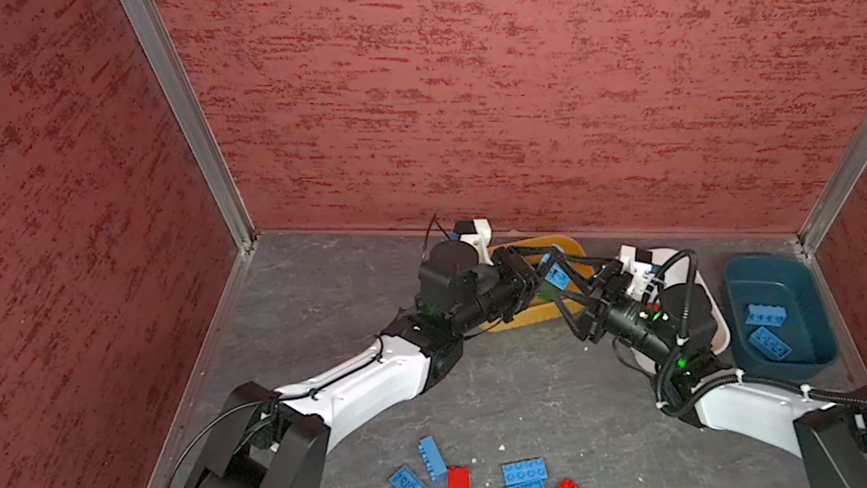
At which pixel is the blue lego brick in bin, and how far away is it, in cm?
(762, 314), 108.5 cm
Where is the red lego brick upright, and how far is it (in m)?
(460, 477), 0.907 m
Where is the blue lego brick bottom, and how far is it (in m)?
(406, 482), 0.894 m
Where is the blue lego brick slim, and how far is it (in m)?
(433, 455), 0.909 m
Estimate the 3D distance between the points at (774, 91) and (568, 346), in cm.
56.3
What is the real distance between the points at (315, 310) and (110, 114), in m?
0.447
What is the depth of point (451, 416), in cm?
98.0
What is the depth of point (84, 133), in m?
0.798
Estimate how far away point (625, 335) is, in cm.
77.9
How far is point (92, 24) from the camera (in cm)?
81.6
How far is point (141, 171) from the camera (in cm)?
92.5
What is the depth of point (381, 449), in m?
0.944
